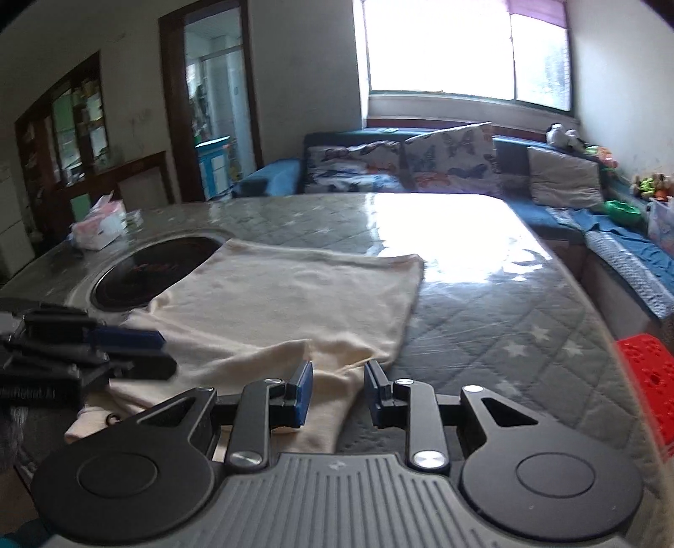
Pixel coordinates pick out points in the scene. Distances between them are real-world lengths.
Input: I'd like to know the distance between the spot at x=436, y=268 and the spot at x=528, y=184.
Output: 1920 millimetres
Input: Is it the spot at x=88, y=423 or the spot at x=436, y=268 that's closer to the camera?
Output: The spot at x=88, y=423
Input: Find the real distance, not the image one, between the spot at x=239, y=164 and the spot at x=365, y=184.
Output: 3086 millimetres
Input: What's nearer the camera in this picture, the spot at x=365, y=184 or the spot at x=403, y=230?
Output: The spot at x=403, y=230
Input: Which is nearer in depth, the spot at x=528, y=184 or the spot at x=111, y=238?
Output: The spot at x=111, y=238
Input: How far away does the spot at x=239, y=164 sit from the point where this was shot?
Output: 4023 millimetres
